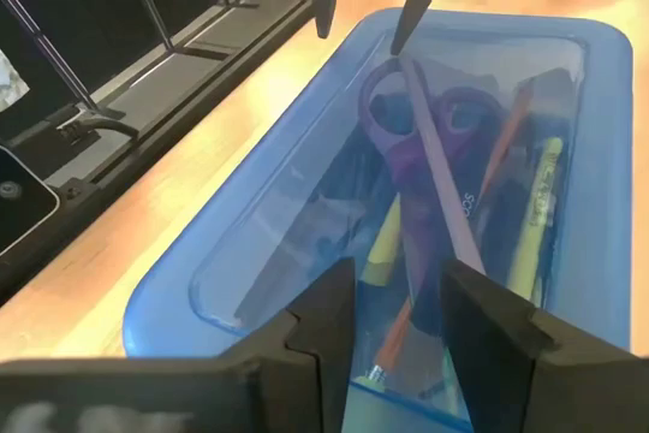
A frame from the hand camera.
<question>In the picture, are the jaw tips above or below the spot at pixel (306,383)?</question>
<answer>above</answer>
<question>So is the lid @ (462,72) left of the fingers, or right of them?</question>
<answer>right</answer>
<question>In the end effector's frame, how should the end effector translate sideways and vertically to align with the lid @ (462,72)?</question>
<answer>right: 46 mm; up: 56 mm</answer>
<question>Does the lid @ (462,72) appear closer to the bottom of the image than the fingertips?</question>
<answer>no</answer>
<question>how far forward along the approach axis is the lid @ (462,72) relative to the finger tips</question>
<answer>roughly 147 mm</answer>
